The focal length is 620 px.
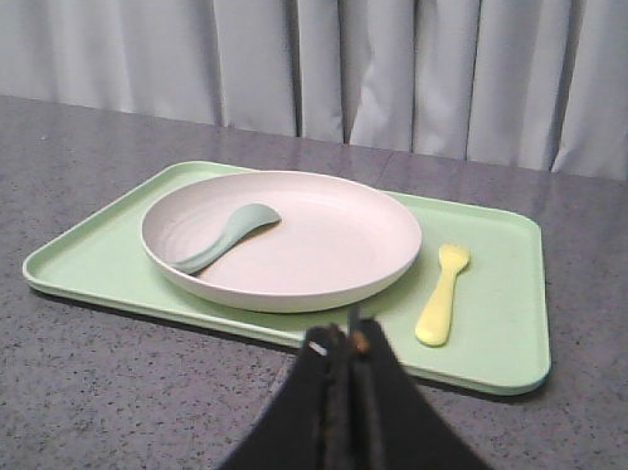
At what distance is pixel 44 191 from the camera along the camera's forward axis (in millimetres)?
616

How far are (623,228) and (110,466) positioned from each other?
516mm

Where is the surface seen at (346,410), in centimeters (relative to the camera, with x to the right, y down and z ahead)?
(0.5, 2.6, 9.4)

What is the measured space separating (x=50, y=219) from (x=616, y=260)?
0.504 metres

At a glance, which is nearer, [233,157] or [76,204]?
[76,204]

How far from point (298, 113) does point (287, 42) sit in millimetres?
94

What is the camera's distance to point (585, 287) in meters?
0.502

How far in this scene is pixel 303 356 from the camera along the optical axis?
0.327 feet

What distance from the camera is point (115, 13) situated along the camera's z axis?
823 millimetres

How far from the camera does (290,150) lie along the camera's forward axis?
0.768 meters

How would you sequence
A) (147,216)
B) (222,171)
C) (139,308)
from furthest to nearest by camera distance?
1. (222,171)
2. (147,216)
3. (139,308)

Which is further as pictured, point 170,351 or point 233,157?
point 233,157

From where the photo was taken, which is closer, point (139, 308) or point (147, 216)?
point (139, 308)

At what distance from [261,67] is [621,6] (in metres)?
0.422

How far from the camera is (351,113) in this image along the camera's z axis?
2.639 feet

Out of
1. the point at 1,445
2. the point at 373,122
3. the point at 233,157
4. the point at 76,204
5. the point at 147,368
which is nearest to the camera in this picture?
the point at 1,445

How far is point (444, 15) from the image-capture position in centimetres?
70.7

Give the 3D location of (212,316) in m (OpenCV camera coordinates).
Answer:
(-0.070, 0.056, 0.436)

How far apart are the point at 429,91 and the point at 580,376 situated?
445mm

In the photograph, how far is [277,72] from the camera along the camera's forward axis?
78.8 cm

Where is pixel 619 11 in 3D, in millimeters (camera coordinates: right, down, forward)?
(328, -240, 650)

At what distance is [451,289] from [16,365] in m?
0.300

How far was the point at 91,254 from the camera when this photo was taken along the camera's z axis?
1.657ft
